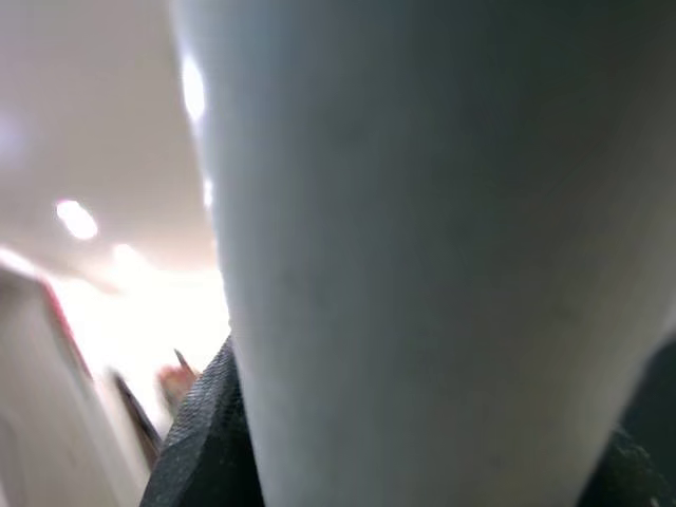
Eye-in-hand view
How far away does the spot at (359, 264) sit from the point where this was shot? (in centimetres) 7.5 cm or so.
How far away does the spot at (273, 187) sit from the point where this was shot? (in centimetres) 7.6 cm or so.
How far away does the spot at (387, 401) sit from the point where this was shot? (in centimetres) 7.1 cm or so.
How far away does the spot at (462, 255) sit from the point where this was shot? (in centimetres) 6.9 cm or so.
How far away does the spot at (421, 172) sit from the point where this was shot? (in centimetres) 7.1 cm or so.
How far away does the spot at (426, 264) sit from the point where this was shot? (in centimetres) 7.2 cm or so.
